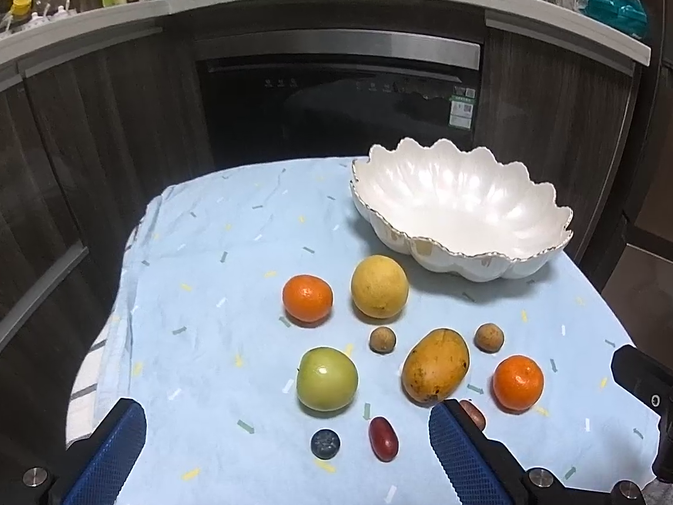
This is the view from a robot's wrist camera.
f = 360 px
1. i need the depth for the green apple at (328, 377)
(Unit: millimeters) Reply in plain English.
In this image, the depth of the green apple at (328, 377) is roughly 248 mm.
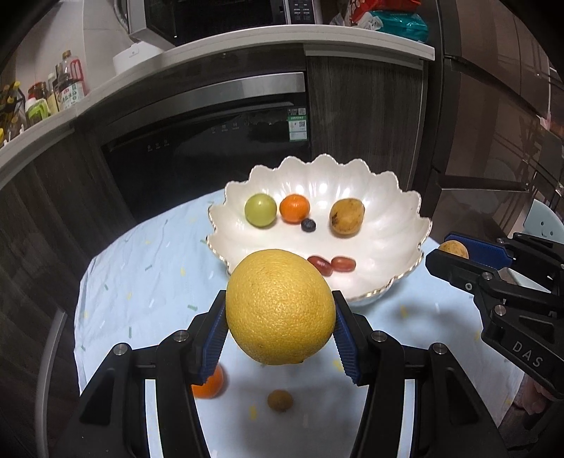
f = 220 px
2. i need the depth for the white scalloped bowl at (386, 252)
(Unit: millimeters) Reply in plain English.
In this image, the depth of the white scalloped bowl at (386, 252) is roughly 262 mm.
